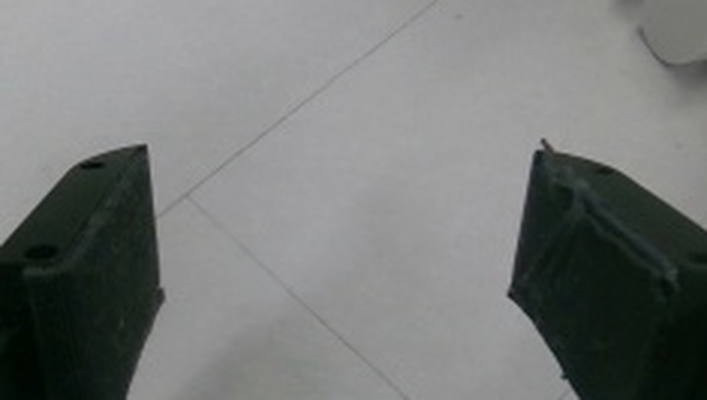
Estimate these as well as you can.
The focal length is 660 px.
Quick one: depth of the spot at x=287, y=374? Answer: 13.5 centimetres.
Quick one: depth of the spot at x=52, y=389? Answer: 7.6 centimetres.
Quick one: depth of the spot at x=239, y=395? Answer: 13.1 centimetres.
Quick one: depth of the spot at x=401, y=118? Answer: 17.4 centimetres.
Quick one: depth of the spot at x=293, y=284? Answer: 14.6 centimetres.
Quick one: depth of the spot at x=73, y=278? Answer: 7.3 centimetres.
